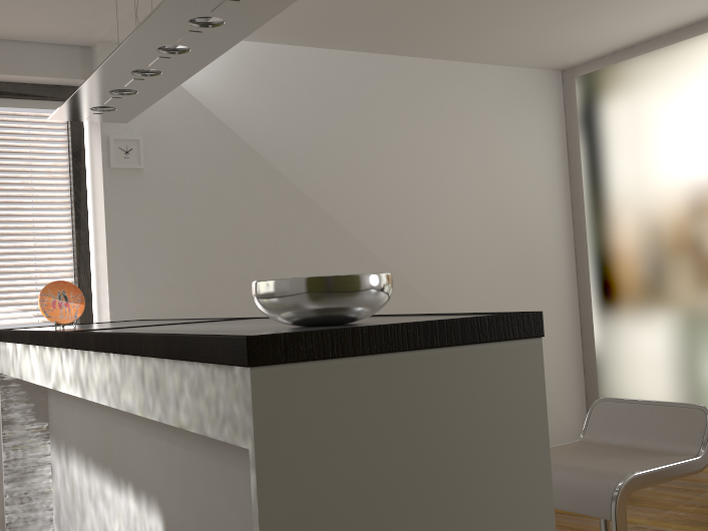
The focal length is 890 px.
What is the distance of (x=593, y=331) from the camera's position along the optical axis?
641cm

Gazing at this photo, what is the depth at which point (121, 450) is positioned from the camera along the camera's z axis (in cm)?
304

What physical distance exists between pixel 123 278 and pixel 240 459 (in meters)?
2.97

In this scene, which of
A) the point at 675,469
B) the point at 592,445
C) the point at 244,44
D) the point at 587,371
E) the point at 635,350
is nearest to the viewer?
the point at 675,469

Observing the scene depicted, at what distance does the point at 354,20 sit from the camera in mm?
5060

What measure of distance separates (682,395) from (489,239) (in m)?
1.61

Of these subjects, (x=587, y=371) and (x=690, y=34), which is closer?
(x=690, y=34)

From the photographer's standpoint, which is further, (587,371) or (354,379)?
(587,371)

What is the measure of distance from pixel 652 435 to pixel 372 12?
3261 mm

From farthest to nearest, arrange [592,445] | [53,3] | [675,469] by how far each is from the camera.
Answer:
1. [53,3]
2. [592,445]
3. [675,469]

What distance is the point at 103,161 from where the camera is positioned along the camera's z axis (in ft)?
16.0

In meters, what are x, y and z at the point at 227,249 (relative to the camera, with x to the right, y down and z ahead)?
(-0.74, -0.09, 5.20)

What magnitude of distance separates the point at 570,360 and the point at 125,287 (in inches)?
129

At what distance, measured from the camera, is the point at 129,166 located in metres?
4.92

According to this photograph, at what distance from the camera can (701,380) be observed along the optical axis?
558 centimetres

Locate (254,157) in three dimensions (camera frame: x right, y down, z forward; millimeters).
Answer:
(-596, -645, 5315)

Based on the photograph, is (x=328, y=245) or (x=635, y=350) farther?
(x=635, y=350)

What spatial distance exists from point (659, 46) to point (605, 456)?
4.23m

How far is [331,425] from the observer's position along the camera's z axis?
1589 millimetres

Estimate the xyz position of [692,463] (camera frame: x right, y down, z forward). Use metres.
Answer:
(0.83, 0.48, 2.17)

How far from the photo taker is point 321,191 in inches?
218

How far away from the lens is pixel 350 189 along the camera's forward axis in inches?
222

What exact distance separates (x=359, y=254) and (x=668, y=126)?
2.17m
